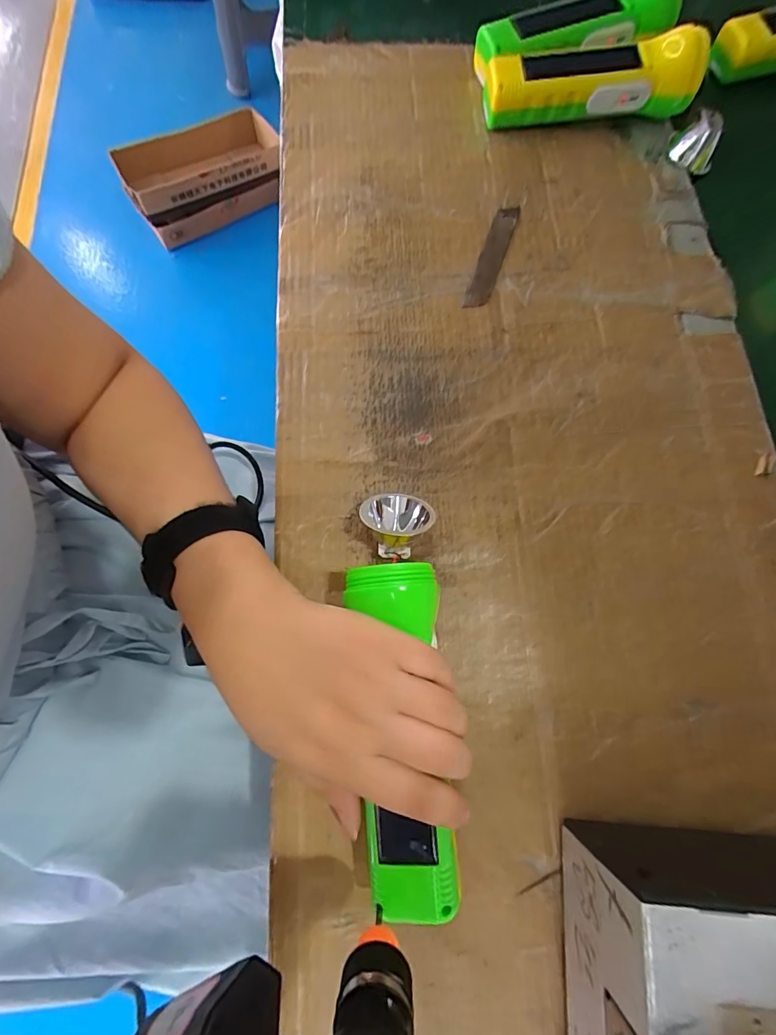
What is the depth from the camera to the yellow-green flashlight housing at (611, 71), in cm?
37.1
